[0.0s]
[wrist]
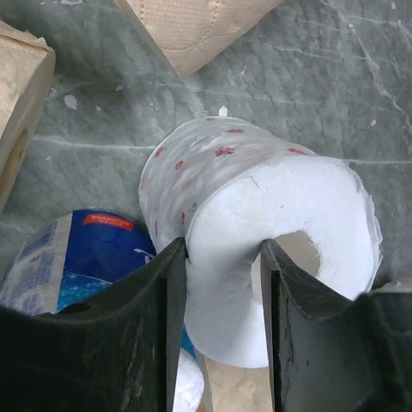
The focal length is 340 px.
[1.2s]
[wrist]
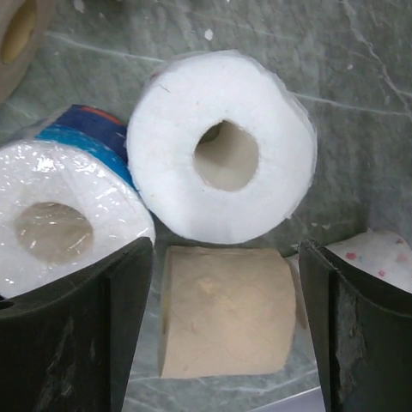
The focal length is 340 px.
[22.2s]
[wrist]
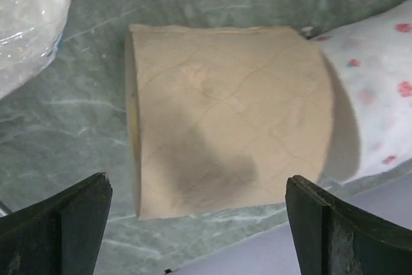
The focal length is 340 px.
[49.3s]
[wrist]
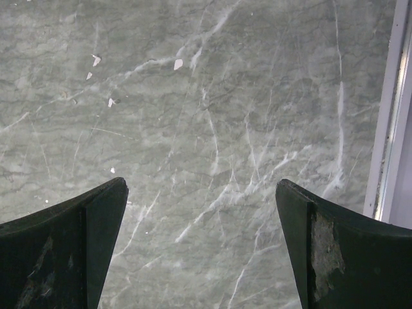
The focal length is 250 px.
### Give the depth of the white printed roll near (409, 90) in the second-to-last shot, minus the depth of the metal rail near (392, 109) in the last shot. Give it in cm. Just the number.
-5.4

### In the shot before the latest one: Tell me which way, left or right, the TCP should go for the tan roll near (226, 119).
right

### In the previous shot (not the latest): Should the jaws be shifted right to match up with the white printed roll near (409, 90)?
yep

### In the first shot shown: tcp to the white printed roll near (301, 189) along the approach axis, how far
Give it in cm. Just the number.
1.2

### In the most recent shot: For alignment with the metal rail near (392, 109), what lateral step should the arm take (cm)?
18.4 to the right

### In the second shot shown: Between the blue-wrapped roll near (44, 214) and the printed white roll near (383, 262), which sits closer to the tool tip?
blue-wrapped roll

